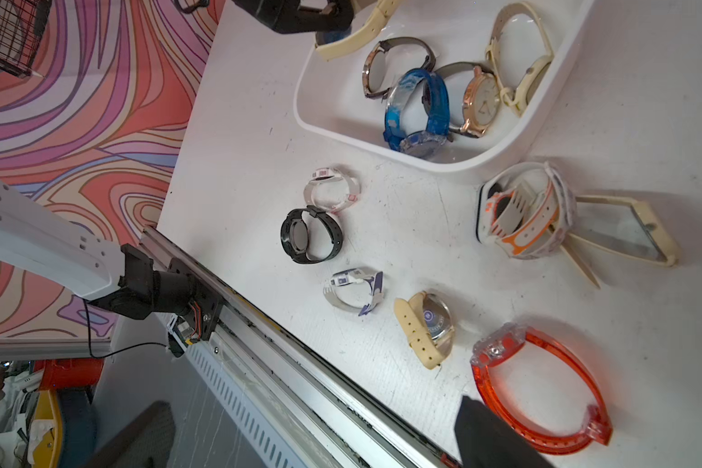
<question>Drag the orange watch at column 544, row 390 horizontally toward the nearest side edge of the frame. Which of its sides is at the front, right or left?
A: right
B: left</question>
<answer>A</answer>
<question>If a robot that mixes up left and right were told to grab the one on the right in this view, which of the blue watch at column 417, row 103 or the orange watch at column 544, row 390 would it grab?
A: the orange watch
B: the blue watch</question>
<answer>B</answer>
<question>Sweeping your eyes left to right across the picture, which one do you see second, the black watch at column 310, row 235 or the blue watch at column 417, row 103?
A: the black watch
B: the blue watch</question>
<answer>B</answer>
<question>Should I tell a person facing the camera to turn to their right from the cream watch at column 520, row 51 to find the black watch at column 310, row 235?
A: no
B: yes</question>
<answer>B</answer>
